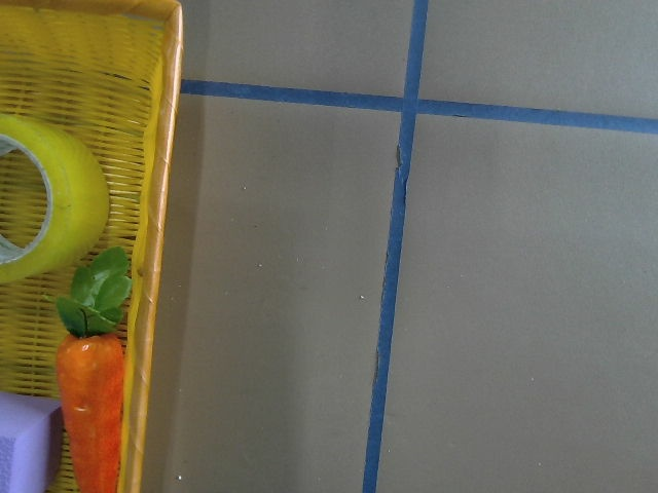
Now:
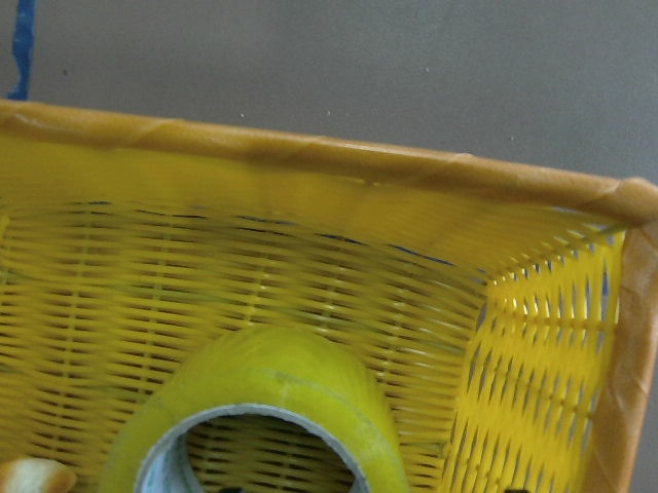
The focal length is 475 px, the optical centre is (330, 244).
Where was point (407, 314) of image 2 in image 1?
[111, 113]
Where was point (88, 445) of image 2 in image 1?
out of view
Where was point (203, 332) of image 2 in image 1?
out of view
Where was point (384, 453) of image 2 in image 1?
[55, 156]
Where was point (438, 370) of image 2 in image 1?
[131, 146]
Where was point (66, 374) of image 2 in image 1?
out of view
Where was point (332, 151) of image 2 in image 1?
out of view
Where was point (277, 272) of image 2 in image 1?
[32, 93]
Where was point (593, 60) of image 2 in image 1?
out of view
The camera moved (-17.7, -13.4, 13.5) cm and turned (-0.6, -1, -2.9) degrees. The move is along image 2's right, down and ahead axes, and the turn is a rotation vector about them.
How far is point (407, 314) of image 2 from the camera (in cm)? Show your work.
Same point in image 1: (111, 113)
Lens distortion: small
Corrected for the turn = (111, 113) rotated by (0.6, 1, 2.9) degrees = (127, 98)
Shift in x = 127 − 407 = -280 px
Pixels from centre = 127 − 330 = -203 px
Depth = (focal length × move right − pixels from centre × move ahead) / shift = (475 × (-17.7) − (-203) × 13.5) / (-280) = (-8407.5 − (-2740.5)) / (-280) = -5667 / (-280) = 20.2 cm
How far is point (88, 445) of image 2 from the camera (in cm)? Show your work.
Same point in image 1: out of view, so can't triangulate
Depth ≈ 21.4 cm
